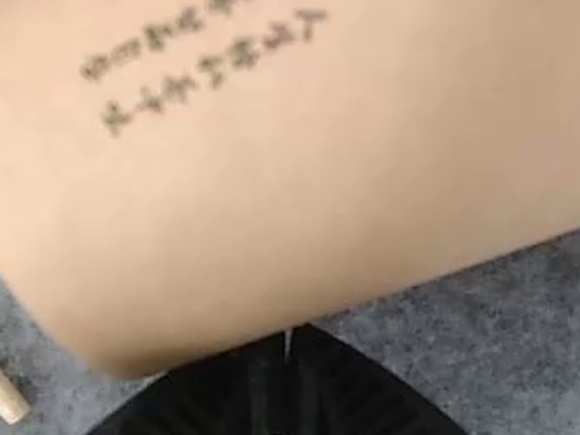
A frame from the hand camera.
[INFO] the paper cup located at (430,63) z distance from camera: 7.5 centimeters.
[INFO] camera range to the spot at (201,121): 8.1 centimeters.
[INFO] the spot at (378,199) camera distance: 8.2 centimeters.
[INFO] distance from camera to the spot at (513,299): 13.9 centimeters.
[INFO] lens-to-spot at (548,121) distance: 7.7 centimeters.
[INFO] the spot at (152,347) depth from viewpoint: 10.0 centimeters.
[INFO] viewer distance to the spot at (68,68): 8.4 centimeters.
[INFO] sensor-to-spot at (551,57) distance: 7.4 centimeters.
